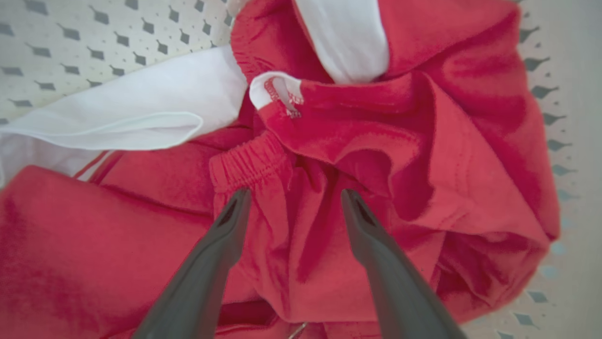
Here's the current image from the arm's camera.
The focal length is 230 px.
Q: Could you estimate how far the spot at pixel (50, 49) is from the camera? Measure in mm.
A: roughly 93mm
